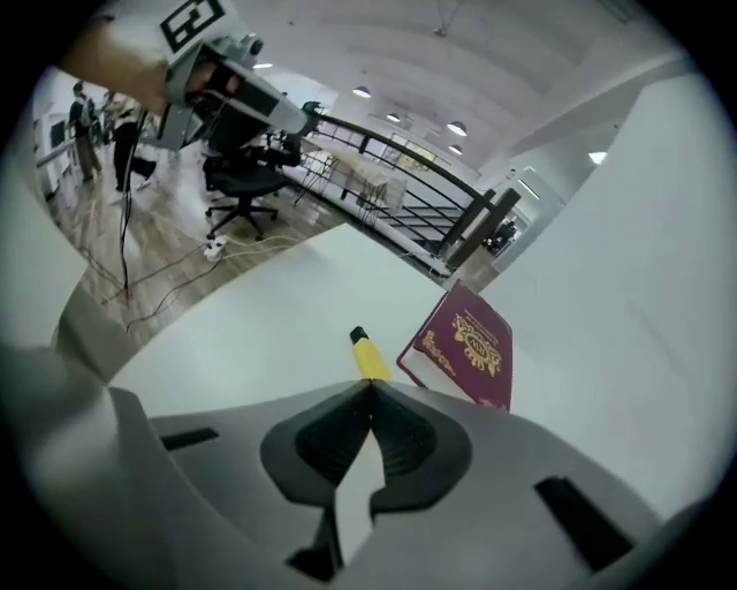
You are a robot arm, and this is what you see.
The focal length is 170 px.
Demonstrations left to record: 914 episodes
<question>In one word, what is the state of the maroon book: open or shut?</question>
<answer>Shut</answer>
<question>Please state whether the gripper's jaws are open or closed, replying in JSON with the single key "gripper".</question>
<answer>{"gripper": "closed"}</answer>
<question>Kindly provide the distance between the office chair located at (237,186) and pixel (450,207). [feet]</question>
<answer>7.0</answer>
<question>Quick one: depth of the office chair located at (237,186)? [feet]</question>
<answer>2.9</answer>
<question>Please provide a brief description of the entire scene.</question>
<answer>A gripper reaches over a white table on which a yellow object with a black end and a maroon book with gold decoration are lying. Behind the table is a spacious room with a wooden floor, a black office chair, loose cables and a dark railing. People are standing in the background on the left, and lamps hang from the pale ceiling.</answer>
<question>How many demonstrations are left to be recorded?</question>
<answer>There are 914 episodes left to be recorded.</answer>
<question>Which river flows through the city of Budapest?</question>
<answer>The Danube flows through Budapest.</answer>
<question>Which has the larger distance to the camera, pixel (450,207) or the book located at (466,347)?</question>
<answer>pixel (450,207)</answer>
